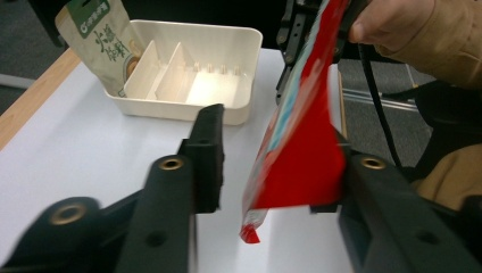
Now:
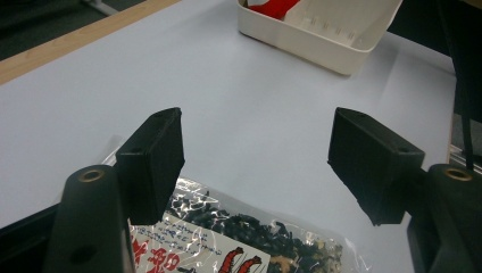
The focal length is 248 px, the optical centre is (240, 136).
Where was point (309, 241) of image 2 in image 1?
out of view
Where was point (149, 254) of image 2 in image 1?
out of view
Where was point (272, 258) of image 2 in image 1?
out of view
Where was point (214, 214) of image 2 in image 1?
out of view
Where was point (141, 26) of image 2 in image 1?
[12, 151]
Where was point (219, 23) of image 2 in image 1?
[101, 109]
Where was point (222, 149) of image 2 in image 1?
out of view
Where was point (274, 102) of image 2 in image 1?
hidden
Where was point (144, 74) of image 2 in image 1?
[33, 217]
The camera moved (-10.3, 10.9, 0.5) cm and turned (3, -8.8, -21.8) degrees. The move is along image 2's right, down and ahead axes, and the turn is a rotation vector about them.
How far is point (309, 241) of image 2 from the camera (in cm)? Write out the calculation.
Match in image 1: out of view, so can't triangulate
Depth ≈ 21.9 cm
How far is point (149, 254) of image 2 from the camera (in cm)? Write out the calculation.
Match in image 1: out of view, so can't triangulate
Depth ≈ 18.7 cm
